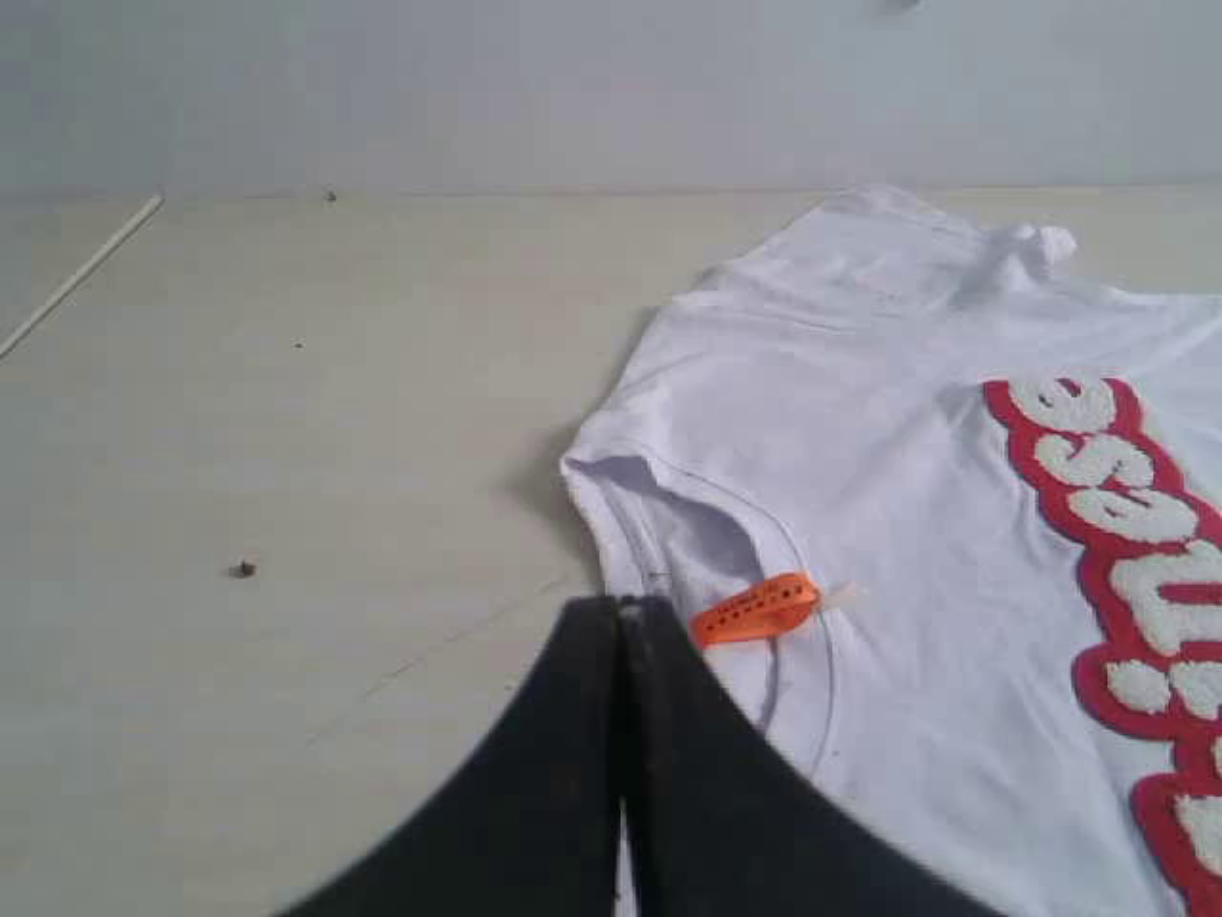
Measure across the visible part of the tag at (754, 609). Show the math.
True size ~ 1.8 cm
Edges: (745, 591), (769, 639)
Size in the image = sqrt((769 - 745)**2 + (639 - 591)**2) = 54 px
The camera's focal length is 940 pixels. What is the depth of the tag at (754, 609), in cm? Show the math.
Depth = focal length * true size / size in the image = 940 * 1.8 / 54 = 31.3 cm
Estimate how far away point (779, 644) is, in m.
0.33
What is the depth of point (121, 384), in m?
0.47
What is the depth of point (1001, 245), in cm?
54.2
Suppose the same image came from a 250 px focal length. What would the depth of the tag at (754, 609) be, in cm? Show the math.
Depth = focal length * true size / size in the image = 250 * 1.8 / 54 = 8.3 cm
